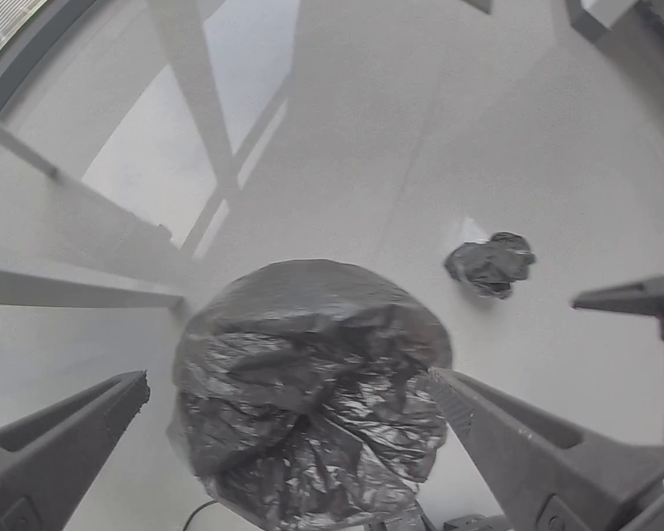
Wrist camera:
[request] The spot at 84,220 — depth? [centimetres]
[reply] 41.1 cm.
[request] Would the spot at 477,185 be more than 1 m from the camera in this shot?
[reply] No.
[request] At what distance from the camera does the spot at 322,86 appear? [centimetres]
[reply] 53.2 cm.
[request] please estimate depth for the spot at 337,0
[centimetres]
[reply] 57.2 cm.
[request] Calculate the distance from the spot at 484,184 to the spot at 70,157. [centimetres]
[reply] 81.8 cm.
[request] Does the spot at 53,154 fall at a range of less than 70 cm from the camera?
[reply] Yes.
